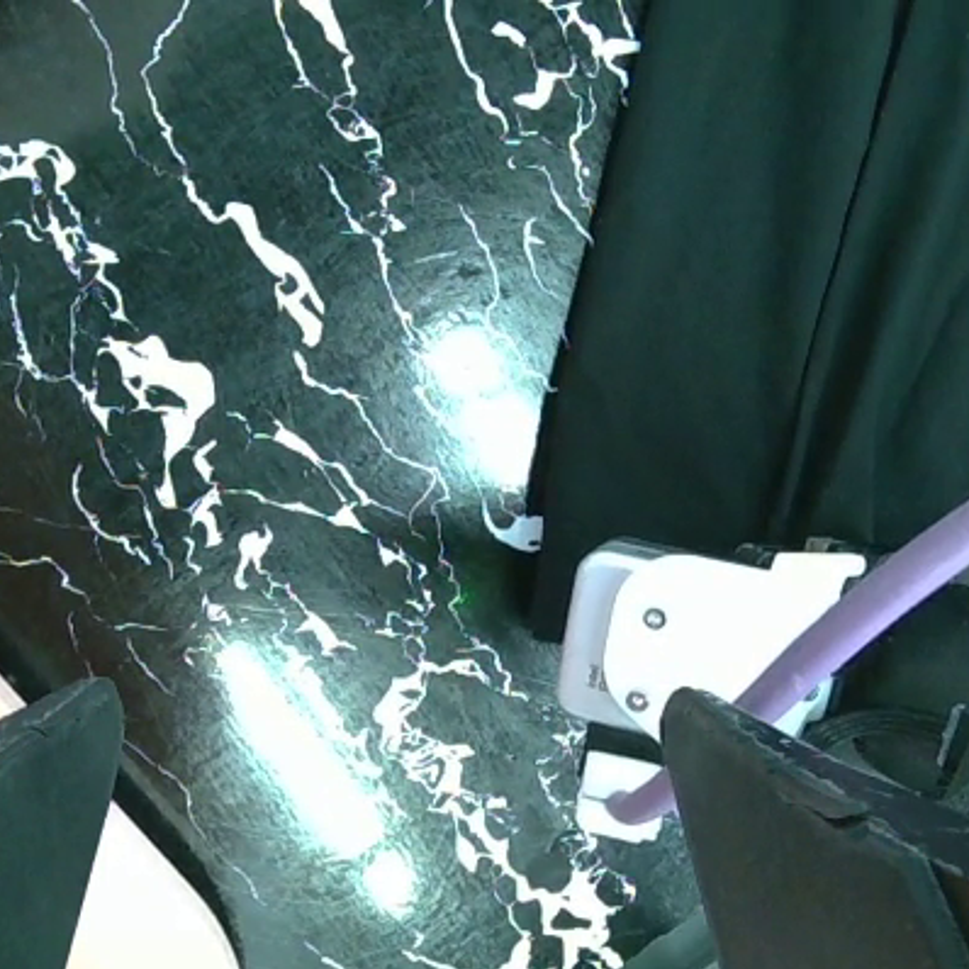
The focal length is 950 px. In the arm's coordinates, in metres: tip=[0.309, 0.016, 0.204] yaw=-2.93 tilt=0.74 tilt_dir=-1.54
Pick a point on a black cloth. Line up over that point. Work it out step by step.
Black cloth: at (858, 208)
Where the gripper would land: (307, 571)
Error right in the image ≈ 0.197 m
Error up in the image ≈ 0.134 m
Image right, in the arm's axes = (cos(yaw), sin(yaw)) = (cos(-2.93), sin(-2.93)) = (-0.978, -0.210)
Image up, in the arm's axes = (-sin(yaw), cos(yaw)) = (0.210, -0.978)
Move = error right × image right + error up × image up = 0.197 × (-0.978, -0.210) + 0.134 × (0.210, -0.978) = (-0.165, -0.172) m
New position = tip + move = (0.309, 0.016) + (-0.165, -0.172) = (0.144, -0.156) m
Length of the move = √((-0.165)² + (-0.172)²) = 0.238 m
Lined up already (within 0.02 m)? 0.238 ≥ 0.02, so no
